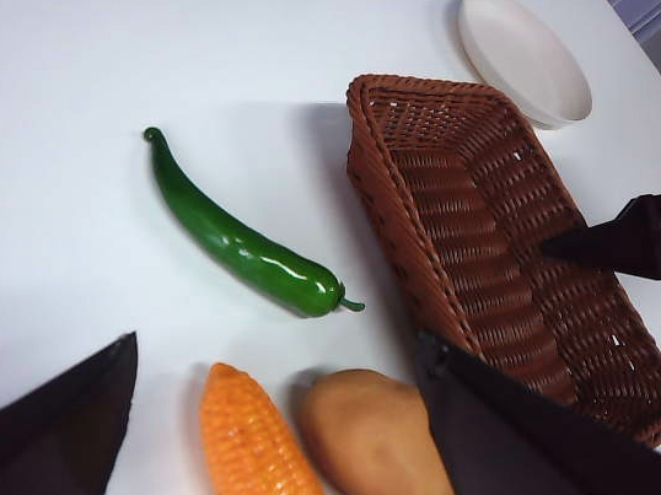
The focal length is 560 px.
**Question:** How deep is the cucumber at [241, 241] relative to the fingertips, in the gripper's pointing direction?
**Answer:** 18.8 cm

**Question:** Does the end effector have to travel left to line up with the cucumber at [241, 241]?
**Answer:** Yes

